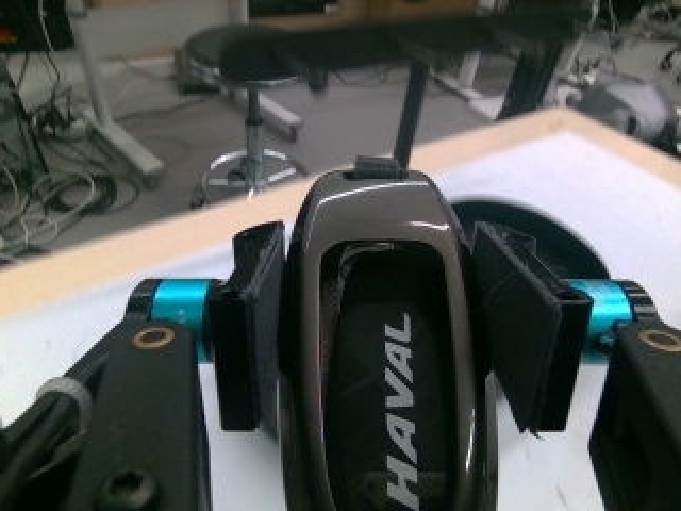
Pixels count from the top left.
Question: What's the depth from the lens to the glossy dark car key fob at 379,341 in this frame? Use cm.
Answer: 9 cm

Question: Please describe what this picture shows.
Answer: A gripper holds a glossy car key fob above a white work surface with a light wooden edge, with a round stool and loose cables on the floor behind.

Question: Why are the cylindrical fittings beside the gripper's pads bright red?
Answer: They are not red; they are turquoise blue.

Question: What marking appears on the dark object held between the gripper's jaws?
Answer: It bears the word "HAVAL" in light capital letters.

